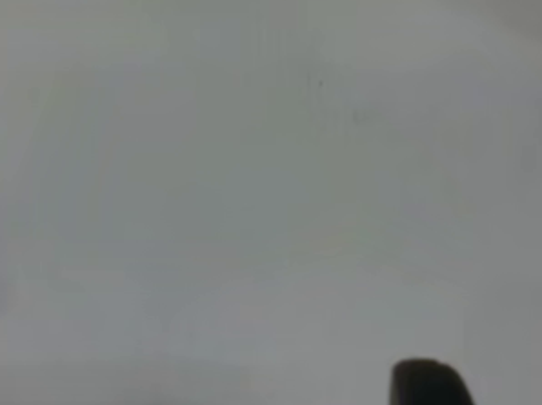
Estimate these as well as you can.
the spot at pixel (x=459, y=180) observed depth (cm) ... 47.1
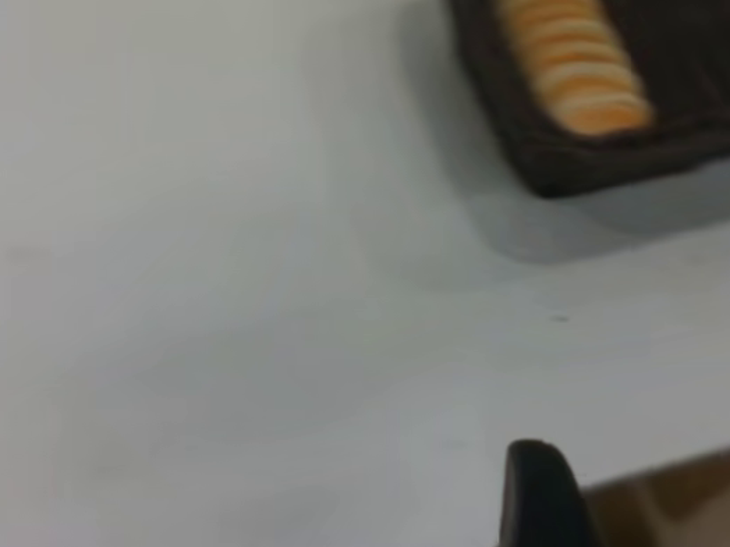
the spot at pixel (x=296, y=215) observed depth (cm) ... 48.9
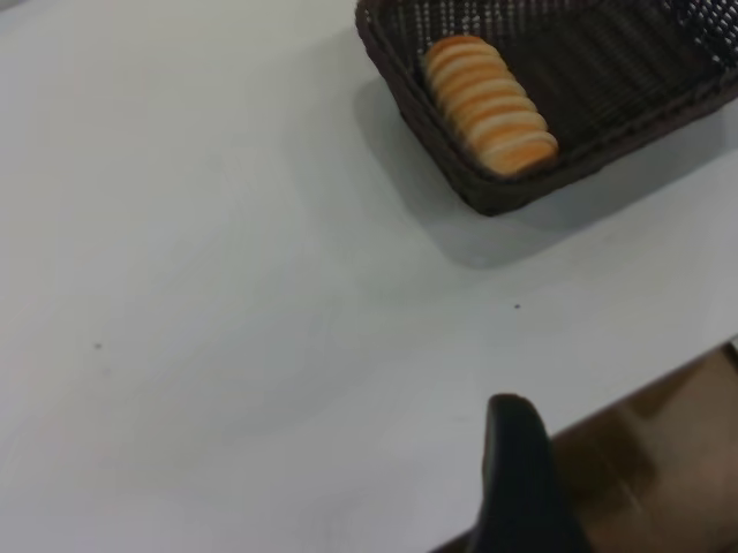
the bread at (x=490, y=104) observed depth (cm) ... 49.4
